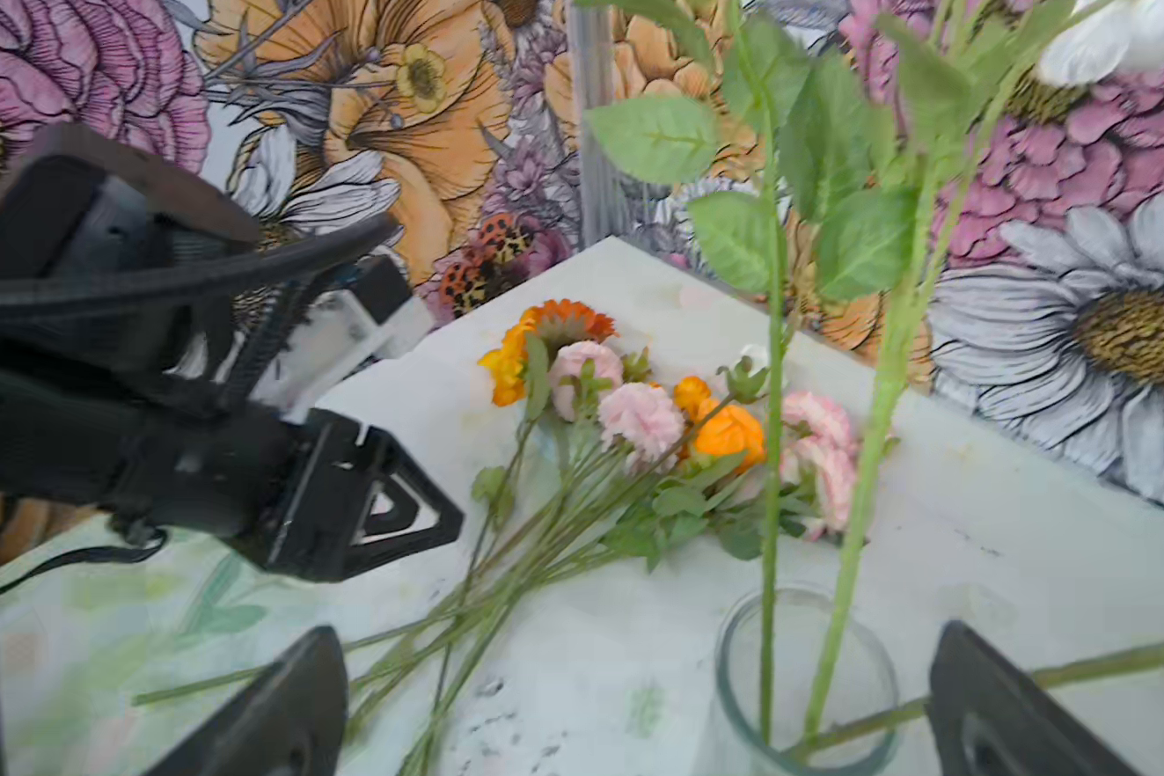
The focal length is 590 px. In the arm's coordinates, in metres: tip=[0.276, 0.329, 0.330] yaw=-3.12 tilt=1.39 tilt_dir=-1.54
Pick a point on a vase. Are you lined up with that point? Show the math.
Vase: pixel (849, 770)
Spot straight below the gripper: below the picture
Error right in the picture ≈ 0.066 m
Error up in the picture ≈ 0.026 m
Picture right, in the arm's axes = (cos(yaw), sin(yaw)) = (cos(-3.12), sin(-3.12)) = (-1.000, -0.022)
Picture up, in the arm's axes = (-sin(yaw), cos(yaw)) = (0.022, -1.000)
Move = error right × picture right + error up × picture up = 0.066 × (-1.000, -0.022) + 0.026 × (0.022, -1.000) = (-0.065, -0.027) m
Goal = tip + move = (0.276, 0.329) + (-0.065, -0.027) = (0.211, 0.302) m
Length of the move = √((-0.065)² + (-0.027)²) = 0.070 m
Lined up (within 0.02 m)? 0.070 ≥ 0.02, so no
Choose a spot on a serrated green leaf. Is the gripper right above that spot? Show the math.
Serrated green leaf: pixel (655, 132)
Spot straight below the gripper: below the picture
Error right in the picture ≈ 0.011 m
Error up in the picture ≈ 0.183 m
Picture right, in the arm's axes = (cos(yaw), sin(yaw)) = (cos(-3.12), sin(-3.12)) = (-1.000, -0.022)
Picture up, in the arm's axes = (-sin(yaw), cos(yaw)) = (0.022, -1.000)
Move = error right × picture right + error up × picture up = 0.011 × (-1.000, -0.022) + 0.183 × (0.022, -1.000) = (-0.007, -0.183) m
Goal = tip + move = (0.276, 0.329) + (-0.007, -0.183) = (0.269, 0.146) m
Length of the move = √((-0.007)² + (-0.183)²) = 0.183 m
Lined up (within 0.02 m)? 0.183 ≥ 0.02, so no
